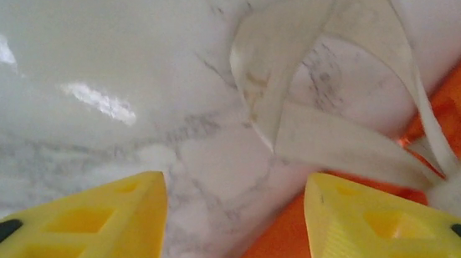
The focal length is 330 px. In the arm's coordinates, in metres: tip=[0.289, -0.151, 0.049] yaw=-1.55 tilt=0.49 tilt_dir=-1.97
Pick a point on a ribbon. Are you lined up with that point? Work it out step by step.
Ribbon: pixel (343, 144)
Where the gripper would land: (191, 107)
Gap right in the picture ≈ 0.063 m
Gap up in the picture ≈ -0.033 m
Picture right, in the arm's axes = (cos(yaw), sin(yaw)) = (cos(-1.55), sin(-1.55)) = (0.021, -1.000)
Picture up, in the arm's axes = (-sin(yaw), cos(yaw)) = (1.000, 0.021)
Move = gap right * picture right + gap up * picture up = 0.063 * (0.021, -1.000) + (-0.033) * (1.000, 0.021) = (-0.032, -0.064) m
Goal = tip + move = (0.289, -0.151) + (-0.032, -0.064) = (0.257, -0.215) m
Distance to move = sqrt((-0.032)^2 + (-0.064)^2) = 0.072 m
Lined up (within 0.02 m)? 0.072 >= 0.02, so no
